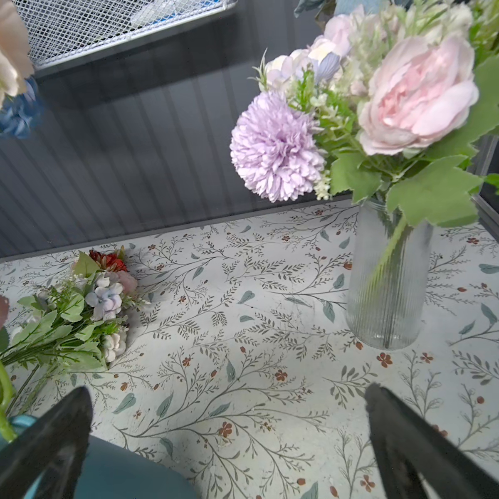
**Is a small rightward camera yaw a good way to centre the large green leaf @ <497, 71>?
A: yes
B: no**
A

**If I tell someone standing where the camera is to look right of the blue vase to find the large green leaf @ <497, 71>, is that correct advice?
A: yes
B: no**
A

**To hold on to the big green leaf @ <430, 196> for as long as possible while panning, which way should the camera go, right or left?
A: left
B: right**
B

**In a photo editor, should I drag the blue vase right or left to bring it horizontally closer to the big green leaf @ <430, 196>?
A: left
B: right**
B

